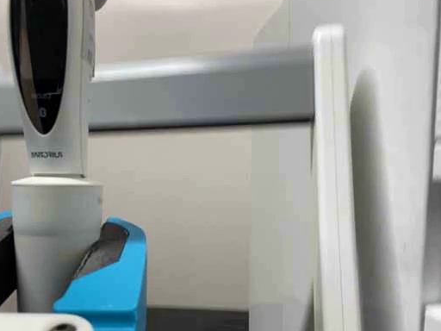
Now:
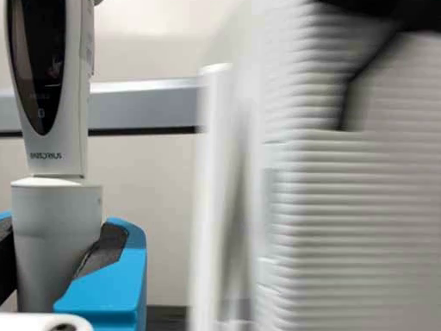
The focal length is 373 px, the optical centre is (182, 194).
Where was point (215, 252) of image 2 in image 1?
[353, 297]
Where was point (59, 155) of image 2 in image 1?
moved
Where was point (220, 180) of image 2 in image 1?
[353, 192]
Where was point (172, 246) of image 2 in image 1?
[214, 242]
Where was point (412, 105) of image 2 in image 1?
out of view
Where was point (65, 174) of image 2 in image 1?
moved
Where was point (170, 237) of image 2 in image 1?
[211, 233]
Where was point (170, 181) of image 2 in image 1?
[210, 172]
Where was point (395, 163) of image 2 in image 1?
out of view
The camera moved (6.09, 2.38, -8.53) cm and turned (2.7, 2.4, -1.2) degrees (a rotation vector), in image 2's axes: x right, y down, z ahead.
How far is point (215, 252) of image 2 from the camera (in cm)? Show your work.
Match in image 1: (353, 297)
Lens distortion: small
With the camera's turn undone = (353, 297) rotated by (-2.7, -2.4, 1.2) degrees = (334, 318)
Parallax in x = 334 - 215 = 119 px
Pixels from centre = 334 - 182 = 152 px
Depth = (focal length × move right - pixels from centre × move ahead) / parallax = (373 × 6.09 - 152 × (-8.53)) / 119 = (2271.57 - (-1296.56)) / 119 = 3568.13 / 119 = 30.0 cm
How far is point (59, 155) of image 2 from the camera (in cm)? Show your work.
Match in image 1: it moved, so can't triangulate
Estimated depth ≈ 11.3 cm
